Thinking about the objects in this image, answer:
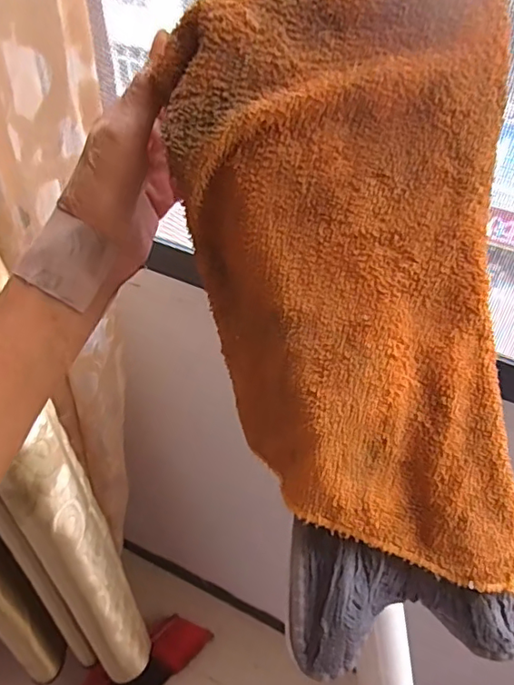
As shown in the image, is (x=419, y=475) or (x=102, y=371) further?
(x=102, y=371)

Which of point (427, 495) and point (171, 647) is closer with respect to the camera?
point (427, 495)

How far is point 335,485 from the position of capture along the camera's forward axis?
258 mm

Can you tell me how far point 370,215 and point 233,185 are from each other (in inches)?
2.60

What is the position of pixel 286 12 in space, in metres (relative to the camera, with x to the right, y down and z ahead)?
(0.014, -0.149, 0.261)

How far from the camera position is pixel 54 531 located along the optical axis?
2.287 ft

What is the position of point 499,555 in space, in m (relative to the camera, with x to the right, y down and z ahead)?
(0.126, 0.111, 0.262)

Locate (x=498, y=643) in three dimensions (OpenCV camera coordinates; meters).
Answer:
(0.130, 0.162, 0.267)

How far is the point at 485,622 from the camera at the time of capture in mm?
266

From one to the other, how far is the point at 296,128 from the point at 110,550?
2.584 ft

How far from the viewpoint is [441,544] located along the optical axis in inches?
10.50

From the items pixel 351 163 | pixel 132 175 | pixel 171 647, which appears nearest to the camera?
pixel 351 163

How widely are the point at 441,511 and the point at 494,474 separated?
3.3 centimetres

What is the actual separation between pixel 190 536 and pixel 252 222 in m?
1.157

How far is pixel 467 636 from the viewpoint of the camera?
10.73 inches

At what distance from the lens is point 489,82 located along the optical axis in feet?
0.859

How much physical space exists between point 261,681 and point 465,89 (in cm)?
136.3

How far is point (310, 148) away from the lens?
0.839ft

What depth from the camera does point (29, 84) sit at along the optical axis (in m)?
0.531

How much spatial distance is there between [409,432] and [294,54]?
18.6 cm

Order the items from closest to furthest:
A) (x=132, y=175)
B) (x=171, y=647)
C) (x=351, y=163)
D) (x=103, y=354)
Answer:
1. (x=351, y=163)
2. (x=132, y=175)
3. (x=103, y=354)
4. (x=171, y=647)

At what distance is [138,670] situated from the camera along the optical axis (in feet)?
3.561

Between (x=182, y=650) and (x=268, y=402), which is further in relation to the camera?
(x=182, y=650)
